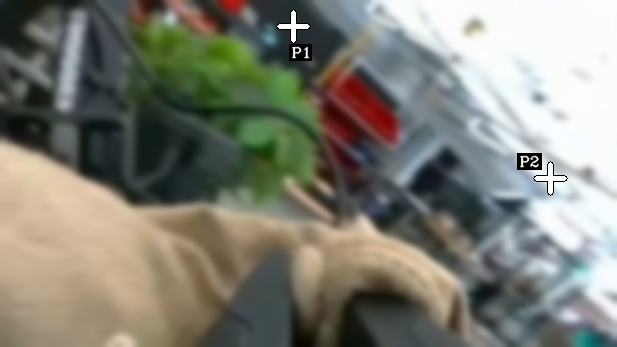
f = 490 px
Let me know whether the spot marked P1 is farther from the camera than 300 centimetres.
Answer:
yes
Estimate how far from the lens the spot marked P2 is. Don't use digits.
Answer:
five hundred fifty-three centimetres
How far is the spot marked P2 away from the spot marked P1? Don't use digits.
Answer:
three hundred twenty-five centimetres
